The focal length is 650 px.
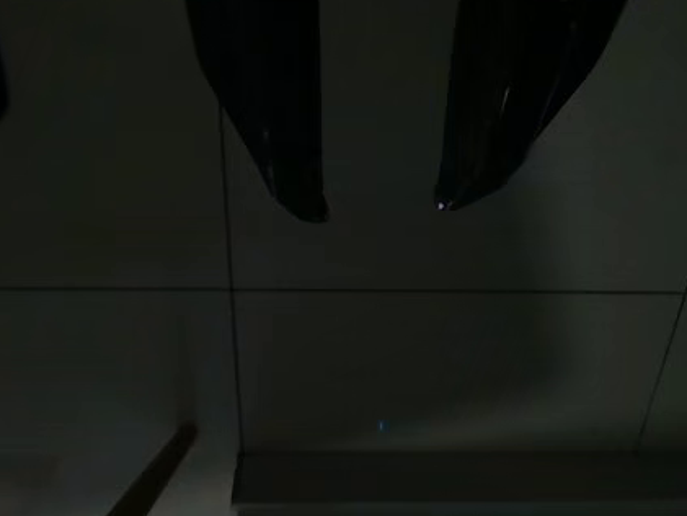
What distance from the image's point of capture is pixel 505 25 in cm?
7.7

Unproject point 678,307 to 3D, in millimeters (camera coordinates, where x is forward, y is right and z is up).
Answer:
(809, 415, -62)

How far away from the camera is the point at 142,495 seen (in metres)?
0.732

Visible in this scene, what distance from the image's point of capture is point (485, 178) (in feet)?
0.309

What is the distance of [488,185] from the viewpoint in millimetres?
96

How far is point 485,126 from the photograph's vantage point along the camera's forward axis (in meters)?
0.086

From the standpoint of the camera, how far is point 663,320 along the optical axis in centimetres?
81.3

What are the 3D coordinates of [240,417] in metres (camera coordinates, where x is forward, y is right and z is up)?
(0.856, -0.138, -0.214)

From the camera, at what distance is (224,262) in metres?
0.755

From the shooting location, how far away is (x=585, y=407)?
2.832 feet

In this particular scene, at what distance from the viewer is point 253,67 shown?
0.254ft
